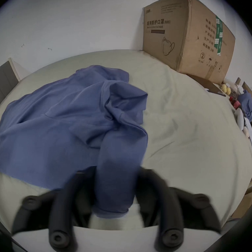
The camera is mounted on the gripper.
Question: Okay, how far behind the surface at (167, 98) does the surface at (73, 64) sit?
A) 51mm
B) 187mm
C) 78mm
D) 121mm
Answer: B

Question: what is distance of the shirt at (60, 122) to the camera
A) 396mm
B) 210mm
Answer: B

Question: I'm wondering how far the surface at (121, 56) is from the shirt at (60, 122).
A) 740mm
B) 372mm
C) 525mm
Answer: C

Question: Tell me the distance between the camera and the surface at (42, 169).
A) 83mm
B) 229mm
C) 138mm
D) 379mm
Answer: C

Question: Which one is closer up, the surface at (121, 56) or the surface at (163, 94)?
A) the surface at (121, 56)
B) the surface at (163, 94)
Answer: B

Question: Which of the surface at (35, 148) and the surface at (87, 64) is the camera farther from?
A) the surface at (87, 64)
B) the surface at (35, 148)
Answer: A

Question: So how far is the surface at (35, 148) from the surface at (87, 64)?
A) 207mm
B) 454mm
C) 996mm
D) 94mm
Answer: B

Question: How long would a straight line from the surface at (163, 94) to the surface at (73, 64) be?
A) 1135mm
B) 248mm
C) 531mm
Answer: C

